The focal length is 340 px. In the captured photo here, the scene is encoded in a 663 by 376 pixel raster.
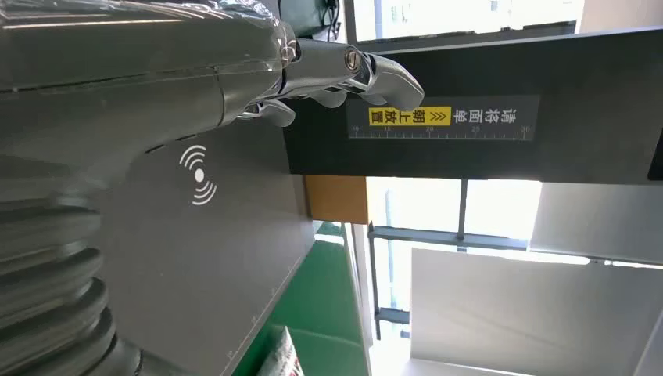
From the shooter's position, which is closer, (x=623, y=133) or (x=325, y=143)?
(x=623, y=133)

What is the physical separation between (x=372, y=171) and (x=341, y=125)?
5.8 centimetres

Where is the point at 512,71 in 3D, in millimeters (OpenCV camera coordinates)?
(148, -98, 276)

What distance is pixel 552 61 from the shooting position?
26.3 centimetres

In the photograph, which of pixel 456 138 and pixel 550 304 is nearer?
pixel 456 138

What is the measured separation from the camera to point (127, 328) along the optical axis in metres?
0.206

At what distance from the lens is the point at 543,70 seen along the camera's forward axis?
0.268 m

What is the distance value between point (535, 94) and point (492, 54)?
0.049 m

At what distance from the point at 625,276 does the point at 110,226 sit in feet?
8.703

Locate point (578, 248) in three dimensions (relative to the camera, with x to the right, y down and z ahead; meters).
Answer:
(1.474, 0.345, 2.002)

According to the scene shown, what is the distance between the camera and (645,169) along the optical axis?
27.0 centimetres

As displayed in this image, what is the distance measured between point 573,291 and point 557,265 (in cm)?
21.0

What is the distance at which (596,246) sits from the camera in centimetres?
195.8

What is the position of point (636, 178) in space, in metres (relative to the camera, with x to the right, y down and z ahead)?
(0.250, -0.011, 0.276)

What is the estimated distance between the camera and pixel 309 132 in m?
0.370

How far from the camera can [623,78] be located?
0.251 m

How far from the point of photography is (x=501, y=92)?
28.5 cm

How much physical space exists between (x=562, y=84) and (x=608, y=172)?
0.086 m

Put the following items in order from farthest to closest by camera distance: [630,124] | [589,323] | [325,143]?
[589,323]
[325,143]
[630,124]

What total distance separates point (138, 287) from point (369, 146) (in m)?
0.238

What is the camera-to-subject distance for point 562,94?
0.884 feet

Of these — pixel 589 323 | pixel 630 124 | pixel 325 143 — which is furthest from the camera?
pixel 589 323

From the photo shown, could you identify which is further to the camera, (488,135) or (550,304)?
(550,304)
